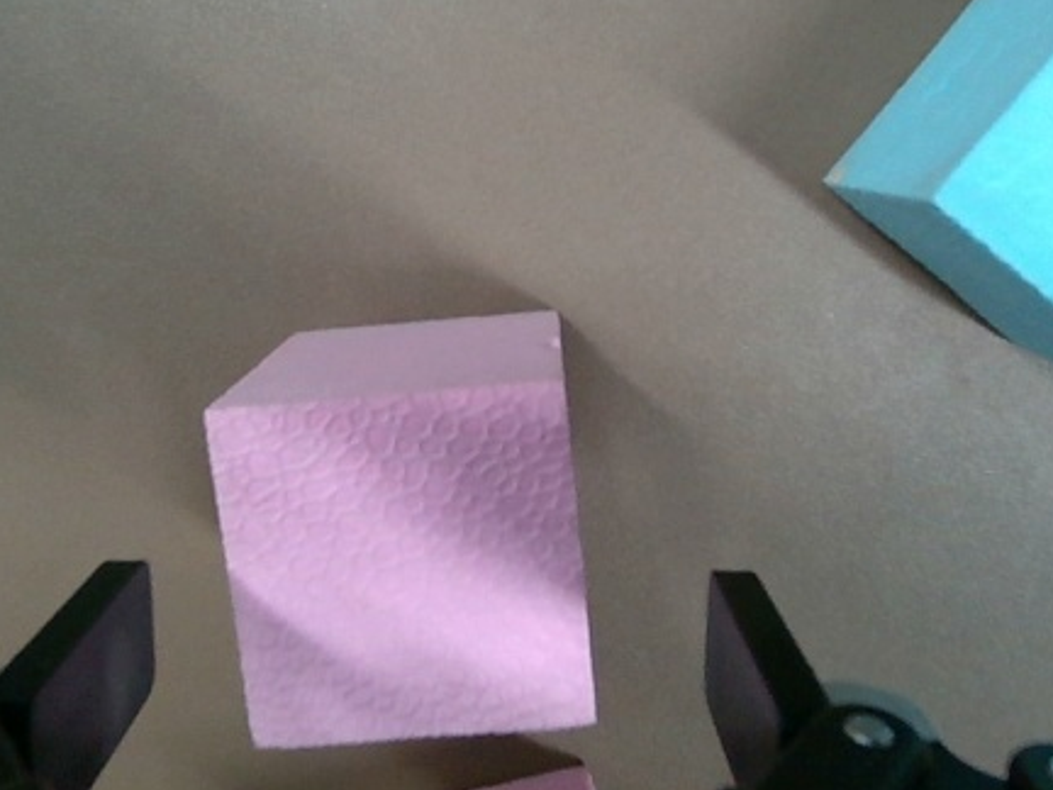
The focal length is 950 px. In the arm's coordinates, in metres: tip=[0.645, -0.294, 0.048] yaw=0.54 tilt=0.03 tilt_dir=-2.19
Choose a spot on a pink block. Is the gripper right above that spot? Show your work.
Pink block: pixel (393, 474)
Spot straight below the gripper: (431, 616)
Offset right in the image ≈ -0.004 m
Offset up in the image ≈ 0.028 m
Image right, in the arm's axes = (cos(yaw), sin(yaw)) = (cos(0.54), sin(0.54)) = (0.858, 0.514)
Image up, in the arm's axes = (-sin(yaw), cos(yaw)) = (-0.514, 0.858)
Move = offset right · image right + offset up · image up = -0.004 · (0.858, 0.514) + 0.028 · (-0.514, 0.858) = (-0.018, 0.022) m
Target = tip + move = (0.645, -0.294) + (-0.018, 0.022) = (0.627, -0.272) m
Length of the move = √((-0.018)² + 0.022²) = 0.028 m
Lined up (within 0.02 m)? 0.028 ≥ 0.02, so no
